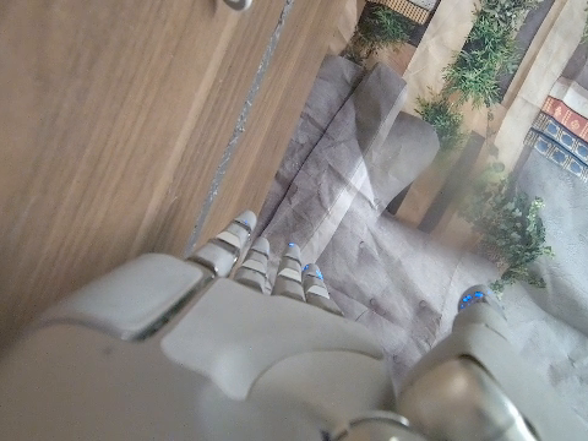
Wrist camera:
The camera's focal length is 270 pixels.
Prompt: Is the spot at pixel (75, 230) less than 20 centimeters out from the lens?
Response: yes

Prompt: What is the distance between the camera and the spot at pixel (410, 86)?
Response: 48.7 centimeters

Prompt: I'd like to know the distance between the spot at pixel (447, 256) and the spot at pixel (316, 189).
Response: 28.6 centimeters

Prompt: i need the depth for the spot at pixel (121, 118)
Response: 13.3 centimeters

